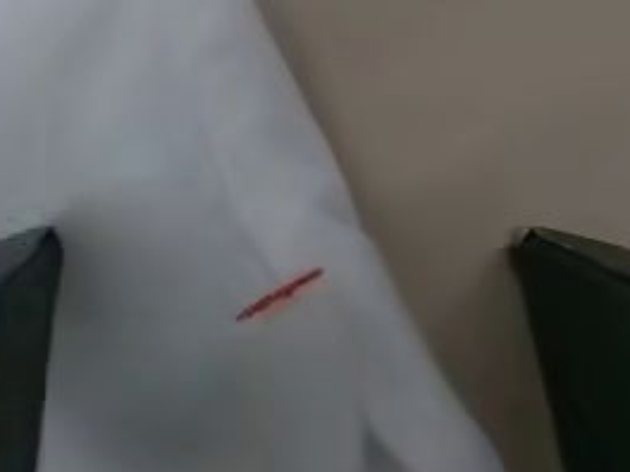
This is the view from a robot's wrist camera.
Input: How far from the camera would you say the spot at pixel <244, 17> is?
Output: Approximately 10.8 centimeters
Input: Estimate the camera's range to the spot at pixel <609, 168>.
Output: Approximately 10.9 centimeters
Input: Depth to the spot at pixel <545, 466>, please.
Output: Approximately 10.2 centimeters
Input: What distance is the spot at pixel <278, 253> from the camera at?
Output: Approximately 10.6 centimeters
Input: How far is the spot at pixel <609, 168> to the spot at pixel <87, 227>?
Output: Approximately 5.8 centimeters
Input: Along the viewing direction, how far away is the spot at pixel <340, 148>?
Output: Approximately 10.6 centimeters
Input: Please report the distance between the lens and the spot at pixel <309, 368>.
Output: Approximately 10.5 centimeters
